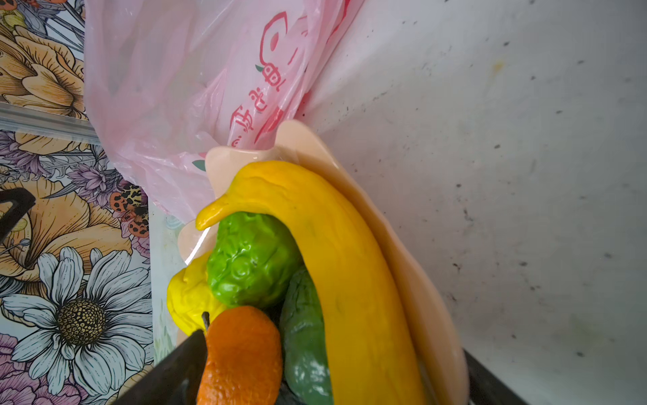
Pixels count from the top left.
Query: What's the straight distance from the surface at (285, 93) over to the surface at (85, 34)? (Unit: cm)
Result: 21.6
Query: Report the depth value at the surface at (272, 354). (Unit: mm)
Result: 102
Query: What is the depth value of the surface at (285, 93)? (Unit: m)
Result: 0.163
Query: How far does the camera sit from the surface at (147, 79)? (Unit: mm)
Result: 270
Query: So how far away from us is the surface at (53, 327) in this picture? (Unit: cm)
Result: 50.8
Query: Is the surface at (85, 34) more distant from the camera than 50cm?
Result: nope
